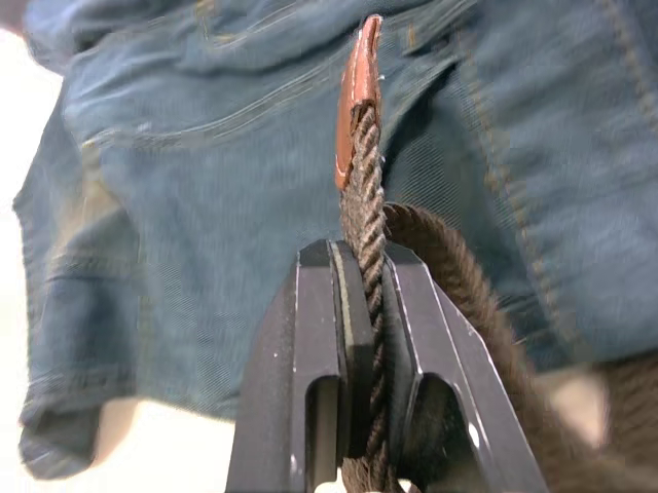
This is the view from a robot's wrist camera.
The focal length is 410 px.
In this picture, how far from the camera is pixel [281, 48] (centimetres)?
21 cm
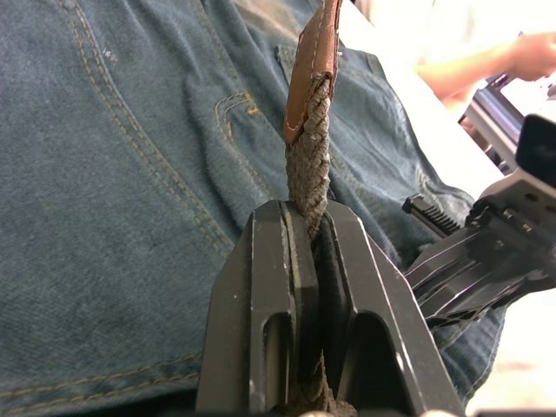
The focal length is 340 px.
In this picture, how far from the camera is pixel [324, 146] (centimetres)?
8 cm
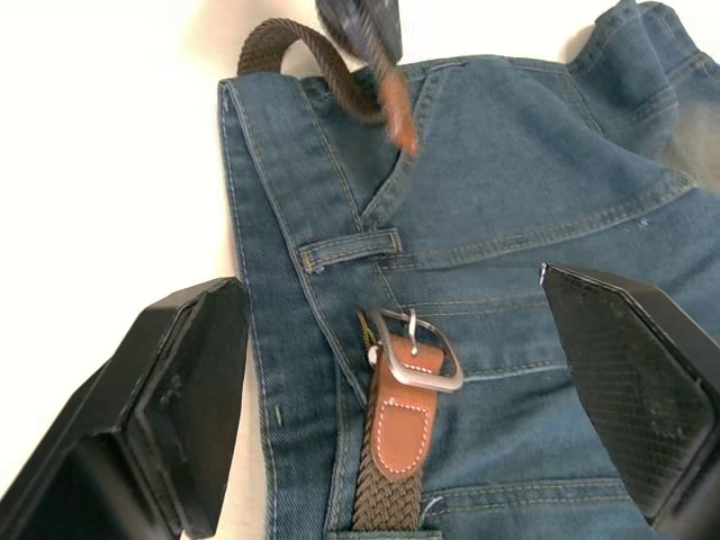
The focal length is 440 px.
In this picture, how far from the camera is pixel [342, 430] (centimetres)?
18 cm
